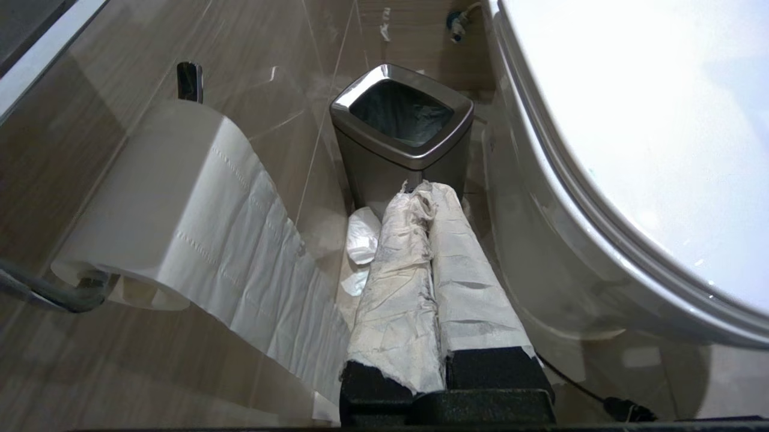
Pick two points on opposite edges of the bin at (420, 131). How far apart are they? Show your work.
True size ≈ 24.7 cm
Endpoints: (340, 151), (472, 119)
Apparent size = sqrt((472 - 340)^2 + (151 - 119)^2) = 136 px
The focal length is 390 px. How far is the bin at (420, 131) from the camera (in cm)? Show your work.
Distance = focal length * true size / apparent size = 390 * 24.7 / 136 = 70.8 cm
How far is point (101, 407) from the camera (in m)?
0.240
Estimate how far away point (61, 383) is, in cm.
21.4
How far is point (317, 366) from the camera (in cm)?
39.8
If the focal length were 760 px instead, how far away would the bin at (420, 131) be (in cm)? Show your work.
Distance = focal length * true size / apparent size = 760 * 24.7 / 136 = 138.0 cm
